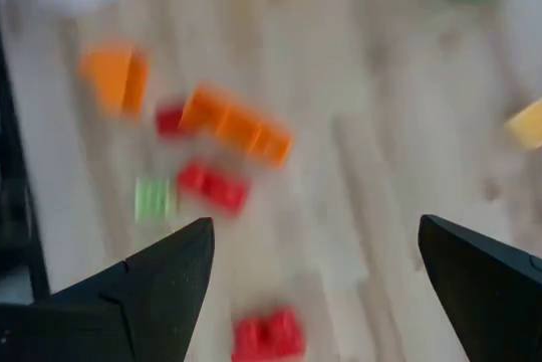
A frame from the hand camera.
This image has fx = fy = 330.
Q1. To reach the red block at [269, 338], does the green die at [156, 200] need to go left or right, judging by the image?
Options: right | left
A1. right

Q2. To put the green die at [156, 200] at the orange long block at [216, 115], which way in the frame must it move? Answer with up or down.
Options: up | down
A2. up

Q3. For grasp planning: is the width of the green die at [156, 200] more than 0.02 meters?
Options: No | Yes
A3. Yes

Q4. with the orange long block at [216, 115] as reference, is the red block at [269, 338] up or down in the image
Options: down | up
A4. down

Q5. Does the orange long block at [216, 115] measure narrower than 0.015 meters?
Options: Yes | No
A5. No

